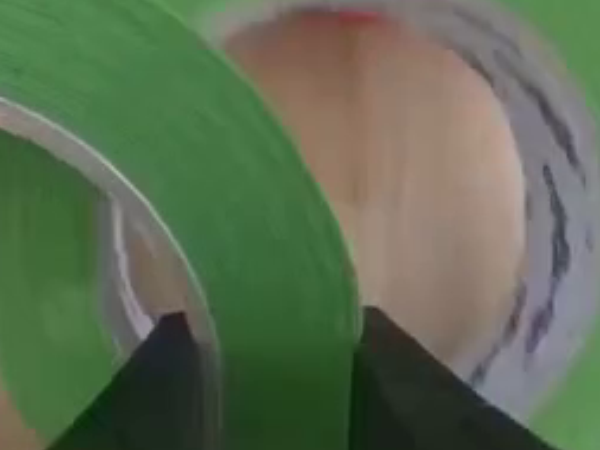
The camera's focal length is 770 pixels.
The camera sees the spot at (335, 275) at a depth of 0.095 m.
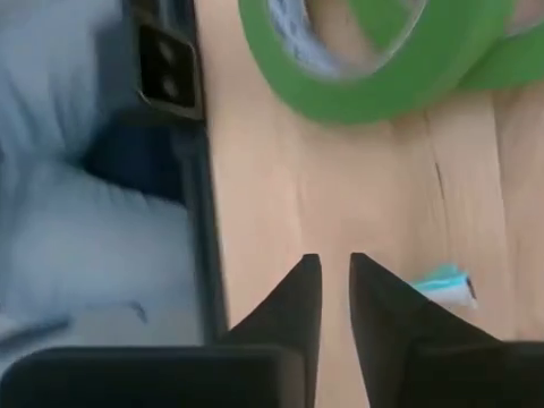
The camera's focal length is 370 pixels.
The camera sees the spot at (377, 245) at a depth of 0.183 m.
